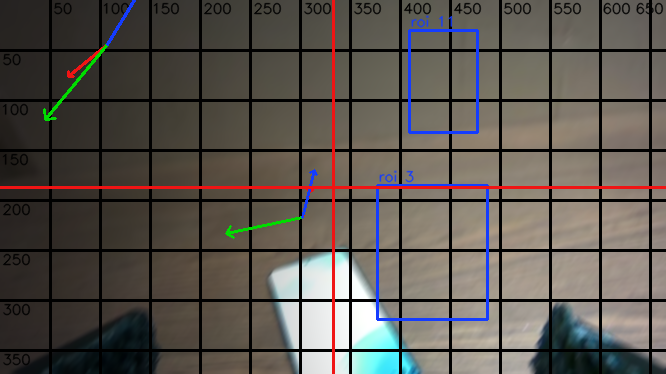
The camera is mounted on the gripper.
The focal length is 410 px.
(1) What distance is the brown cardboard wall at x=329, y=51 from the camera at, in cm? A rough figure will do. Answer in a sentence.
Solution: Measured from the camera, the brown cardboard wall at x=329, y=51 is 57 cm away.
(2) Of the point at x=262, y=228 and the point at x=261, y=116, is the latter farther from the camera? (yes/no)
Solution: Yes.
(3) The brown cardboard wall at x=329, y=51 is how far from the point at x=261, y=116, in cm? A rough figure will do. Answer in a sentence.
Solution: Taking depth into account, the point at x=261, y=116 and the brown cardboard wall at x=329, y=51 are 14 cm apart.
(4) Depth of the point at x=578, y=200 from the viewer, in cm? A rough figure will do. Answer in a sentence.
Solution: The point at x=578, y=200 is at a depth of 41 cm.
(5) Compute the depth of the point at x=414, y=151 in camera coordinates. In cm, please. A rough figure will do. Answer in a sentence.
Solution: Measured from the camera, the point at x=414, y=151 is 56 cm away.
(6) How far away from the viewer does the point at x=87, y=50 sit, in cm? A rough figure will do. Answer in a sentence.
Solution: Looking through the camera, the point at x=87, y=50 is about 58 cm away.
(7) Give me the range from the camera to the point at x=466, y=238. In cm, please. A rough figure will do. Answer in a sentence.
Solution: Seen from the camera, the point at x=466, y=238 lies at a depth of 38 cm.
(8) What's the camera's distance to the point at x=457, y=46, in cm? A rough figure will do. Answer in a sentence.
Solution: The depth of the point at x=457, y=46 is 56 cm.
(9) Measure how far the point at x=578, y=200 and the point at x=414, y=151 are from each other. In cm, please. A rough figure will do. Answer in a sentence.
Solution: The straight-line distance between the point at x=578, y=200 and the point at x=414, y=151 is 22 cm.
